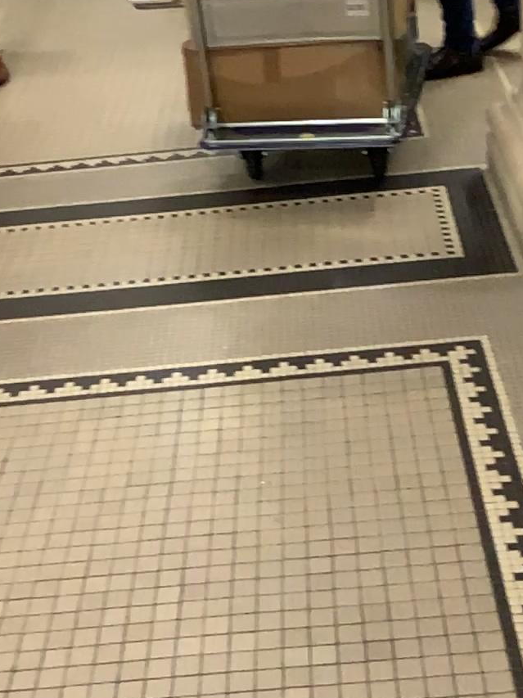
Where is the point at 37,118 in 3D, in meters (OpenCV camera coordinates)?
(-0.81, -0.83, 4.69)

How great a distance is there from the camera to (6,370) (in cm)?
309

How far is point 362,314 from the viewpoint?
10.4ft

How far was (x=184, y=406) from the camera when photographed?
113 inches

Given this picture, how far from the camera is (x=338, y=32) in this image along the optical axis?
3.54 m

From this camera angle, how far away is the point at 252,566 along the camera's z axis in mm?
2372

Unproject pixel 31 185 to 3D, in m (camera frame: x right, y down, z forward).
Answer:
(-0.72, -0.51, 4.11)

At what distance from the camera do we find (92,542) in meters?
2.48

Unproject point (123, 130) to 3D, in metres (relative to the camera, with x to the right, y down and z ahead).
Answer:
(-0.47, -0.75, 4.47)

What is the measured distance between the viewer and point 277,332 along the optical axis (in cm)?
312

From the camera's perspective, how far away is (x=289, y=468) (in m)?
2.63

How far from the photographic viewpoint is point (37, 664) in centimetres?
221
